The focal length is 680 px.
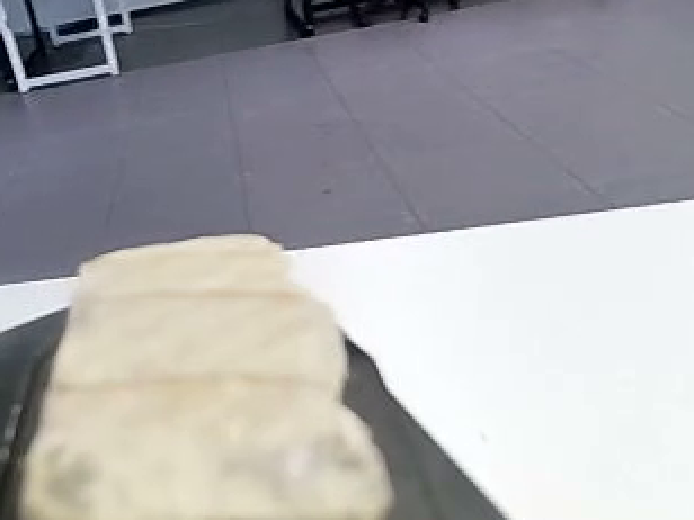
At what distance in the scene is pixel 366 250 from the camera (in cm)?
44.8

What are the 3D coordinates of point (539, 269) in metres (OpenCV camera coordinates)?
(0.106, 0.005, 0.422)

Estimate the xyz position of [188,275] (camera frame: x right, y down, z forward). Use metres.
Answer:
(-0.019, 0.002, 0.082)

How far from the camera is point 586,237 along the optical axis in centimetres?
44.4

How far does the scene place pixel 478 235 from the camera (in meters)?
0.454

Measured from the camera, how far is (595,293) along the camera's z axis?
0.403 meters

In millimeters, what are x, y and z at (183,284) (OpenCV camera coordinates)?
(-19, 3, 80)

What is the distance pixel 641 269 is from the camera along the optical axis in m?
0.418

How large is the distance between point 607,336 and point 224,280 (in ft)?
1.081

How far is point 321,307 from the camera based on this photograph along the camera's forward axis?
3.22 inches

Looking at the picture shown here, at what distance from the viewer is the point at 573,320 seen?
0.388 meters

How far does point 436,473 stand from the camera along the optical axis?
7.2cm

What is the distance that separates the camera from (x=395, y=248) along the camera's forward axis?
44.6 centimetres
